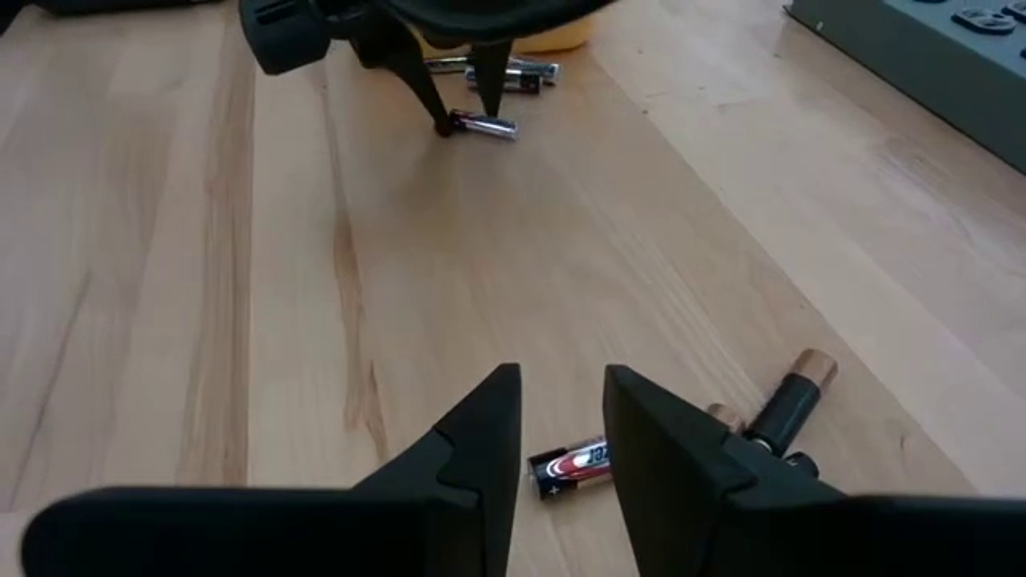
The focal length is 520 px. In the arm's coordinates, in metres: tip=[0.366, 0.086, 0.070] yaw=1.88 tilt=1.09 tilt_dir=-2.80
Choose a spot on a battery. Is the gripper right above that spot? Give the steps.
Battery: pixel (568, 467)
Going straight down, the gripper lands at: (562, 510)
Gap right in the picture ≈ 0.002 m
Gap up in the picture ≈ 0.010 m
Picture right, in the arm's axes = (cos(yaw), sin(yaw)) = (cos(1.88), sin(1.88)) = (-0.304, 0.953)
Picture up, in the arm's axes = (-sin(yaw), cos(yaw)) = (-0.953, -0.304)
Move = gap right * picture right + gap up * picture up = 0.002 * (-0.304, 0.953) + 0.010 * (-0.953, -0.304) = (-0.010, -0.001) m
New position = tip + move = (0.366, 0.086) + (-0.010, -0.001) = (0.356, 0.085) m
Distance to move = sqrt((-0.010)^2 + (-0.001)^2) = 0.010 m
Lined up (within 0.02 m)? 0.010 < 0.02, so yes
